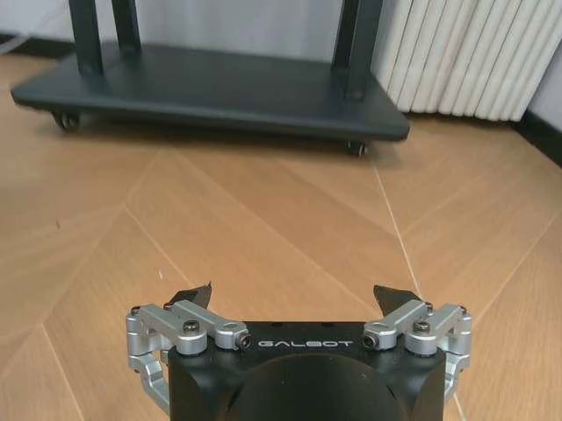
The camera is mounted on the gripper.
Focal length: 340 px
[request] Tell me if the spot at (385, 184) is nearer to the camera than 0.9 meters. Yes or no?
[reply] yes
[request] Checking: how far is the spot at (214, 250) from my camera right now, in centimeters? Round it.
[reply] approximately 45 centimeters
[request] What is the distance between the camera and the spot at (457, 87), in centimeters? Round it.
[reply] approximately 83 centimeters
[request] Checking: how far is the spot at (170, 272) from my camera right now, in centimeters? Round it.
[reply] approximately 41 centimeters
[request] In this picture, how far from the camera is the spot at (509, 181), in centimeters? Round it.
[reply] approximately 68 centimeters
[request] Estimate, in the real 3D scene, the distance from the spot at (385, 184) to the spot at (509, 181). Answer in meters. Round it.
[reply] approximately 0.28 meters
